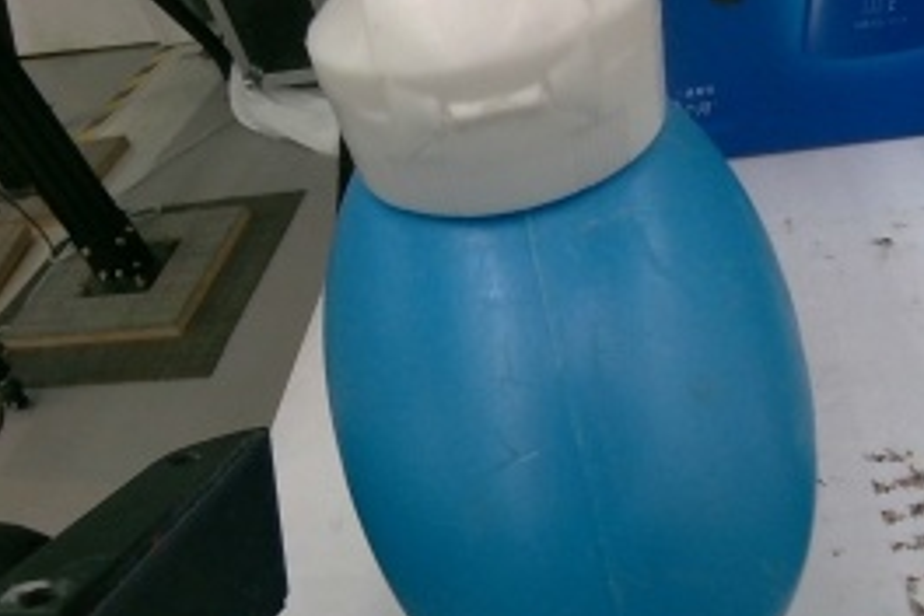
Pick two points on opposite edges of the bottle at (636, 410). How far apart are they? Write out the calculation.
Real size ~ 4.8 cm
Edges: (335, 428), (810, 401)
Size in the image = sqrt((810 - 335)**2 + (428 - 401)**2) = 476 px
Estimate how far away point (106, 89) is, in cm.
241.0
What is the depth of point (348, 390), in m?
0.08
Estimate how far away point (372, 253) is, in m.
0.07
